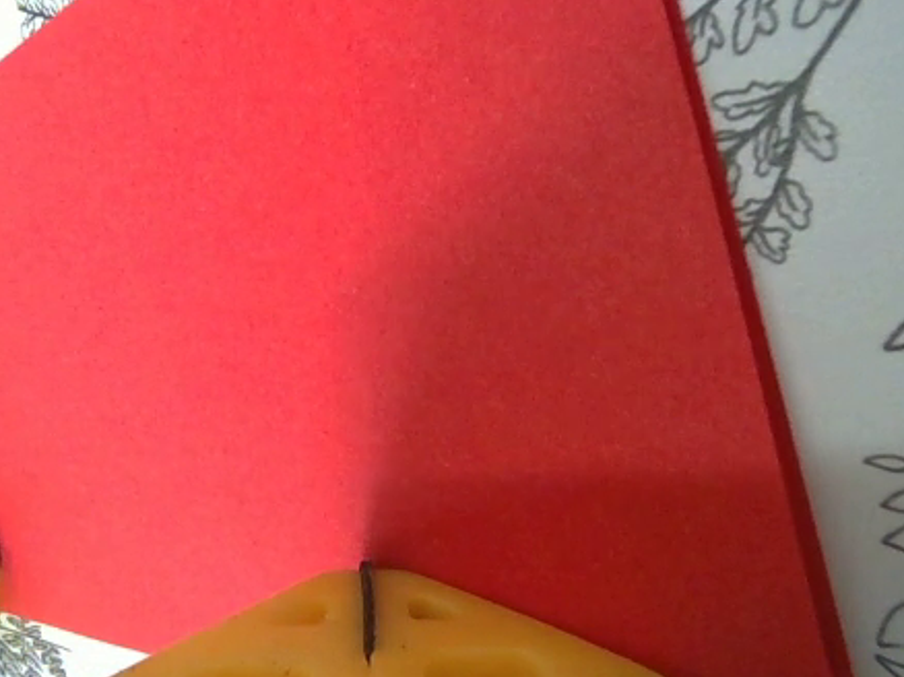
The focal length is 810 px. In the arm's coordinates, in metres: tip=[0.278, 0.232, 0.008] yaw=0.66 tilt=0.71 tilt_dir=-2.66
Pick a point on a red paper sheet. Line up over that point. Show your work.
Red paper sheet: pixel (320, 259)
Where the gripper would land: (374, 605)
Gap right in the picture ≈ -0.006 m
Gap up in the picture ≈ 0.041 m
Picture right, in the arm's axes = (cos(yaw), sin(yaw)) = (cos(0.66), sin(0.66)) = (0.790, 0.613)
Picture up, in the arm's axes = (-sin(yaw), cos(yaw)) = (-0.613, 0.790)
Move = gap right × picture right + gap up × picture up = -0.006 × (0.790, 0.613) + 0.041 × (-0.613, 0.790) = (-0.030, 0.029) m
Target = tip + move = (0.278, 0.232) + (-0.030, 0.029) = (0.248, 0.261) m
Distance to move = √((-0.030)² + 0.029²) = 0.042 m
Already lined up (within 0.02 m)? 0.042 ≥ 0.02, so no
